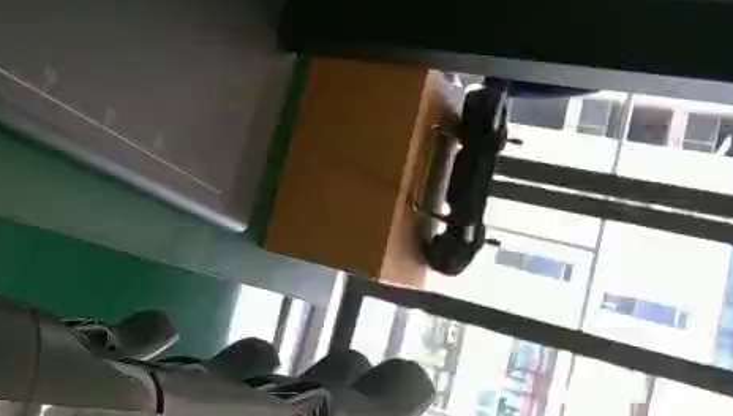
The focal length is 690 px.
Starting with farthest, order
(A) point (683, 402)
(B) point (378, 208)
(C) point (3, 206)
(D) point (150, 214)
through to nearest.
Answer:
(A) point (683, 402) → (B) point (378, 208) → (D) point (150, 214) → (C) point (3, 206)

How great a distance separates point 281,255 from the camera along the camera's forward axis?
67.3cm

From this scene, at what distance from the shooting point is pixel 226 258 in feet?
2.002

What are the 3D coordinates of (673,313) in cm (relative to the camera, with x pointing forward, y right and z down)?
(304.0, 123.4, 42.9)

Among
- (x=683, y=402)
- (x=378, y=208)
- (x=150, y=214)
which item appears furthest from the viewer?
(x=683, y=402)

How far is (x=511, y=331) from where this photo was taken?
313.7cm

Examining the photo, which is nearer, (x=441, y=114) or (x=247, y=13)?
(x=247, y=13)

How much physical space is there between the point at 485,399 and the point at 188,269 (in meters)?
2.757

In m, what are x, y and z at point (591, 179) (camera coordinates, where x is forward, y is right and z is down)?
(3.269, 0.992, -0.132)

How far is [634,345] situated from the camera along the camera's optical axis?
3028 mm

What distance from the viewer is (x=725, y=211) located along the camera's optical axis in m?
3.054

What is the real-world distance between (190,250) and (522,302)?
2.828 m

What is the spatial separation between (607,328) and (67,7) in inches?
120.73

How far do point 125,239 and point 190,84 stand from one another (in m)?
0.117

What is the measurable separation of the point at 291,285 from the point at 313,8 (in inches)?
13.46

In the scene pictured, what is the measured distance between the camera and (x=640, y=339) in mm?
3043

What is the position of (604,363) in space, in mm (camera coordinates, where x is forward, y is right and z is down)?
(3030, 959, 635)

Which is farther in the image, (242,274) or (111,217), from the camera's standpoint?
(242,274)

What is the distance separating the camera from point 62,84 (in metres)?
0.320

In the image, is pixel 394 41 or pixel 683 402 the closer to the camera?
pixel 394 41

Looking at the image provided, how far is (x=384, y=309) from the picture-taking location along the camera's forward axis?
131.86 inches

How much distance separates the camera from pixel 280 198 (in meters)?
0.678

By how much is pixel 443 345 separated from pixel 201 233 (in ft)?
9.154
